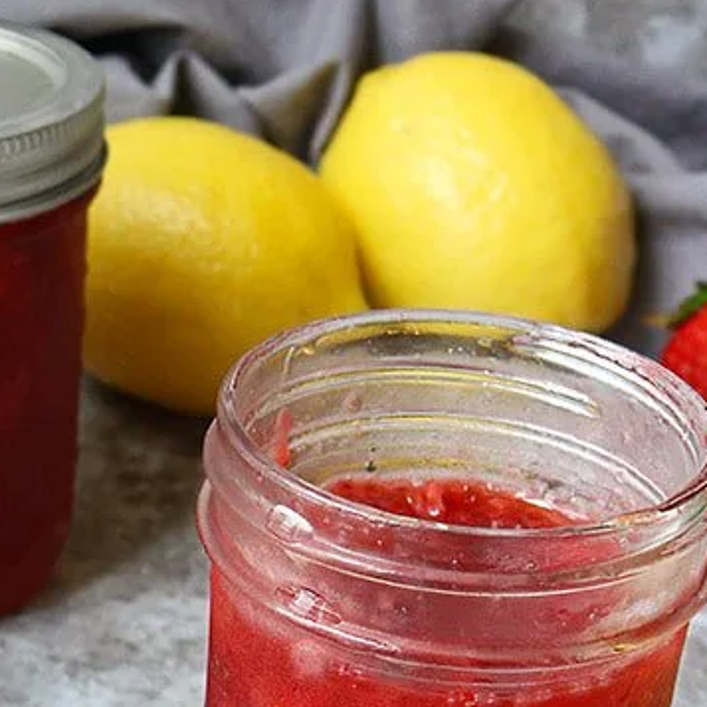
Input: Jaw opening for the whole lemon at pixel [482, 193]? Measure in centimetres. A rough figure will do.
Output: Around 5 cm
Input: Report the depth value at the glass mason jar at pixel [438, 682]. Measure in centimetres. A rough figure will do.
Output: Around 43 cm
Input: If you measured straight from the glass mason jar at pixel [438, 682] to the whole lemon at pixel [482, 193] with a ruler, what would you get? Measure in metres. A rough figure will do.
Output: Around 0.22 m
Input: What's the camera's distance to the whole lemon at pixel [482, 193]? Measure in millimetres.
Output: Around 621 mm
